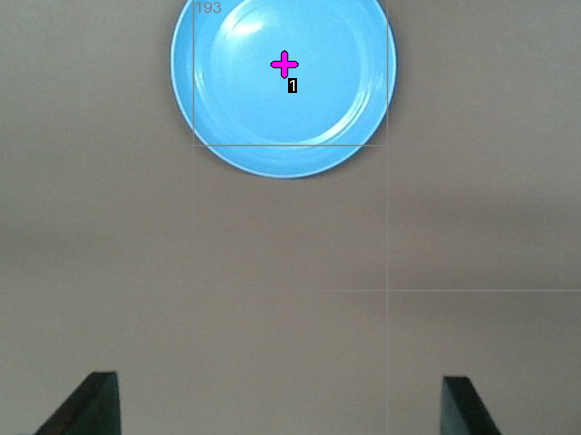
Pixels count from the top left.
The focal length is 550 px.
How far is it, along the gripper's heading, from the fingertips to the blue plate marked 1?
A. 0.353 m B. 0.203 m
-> A
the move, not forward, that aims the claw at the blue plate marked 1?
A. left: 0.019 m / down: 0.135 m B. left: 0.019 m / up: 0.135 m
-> B
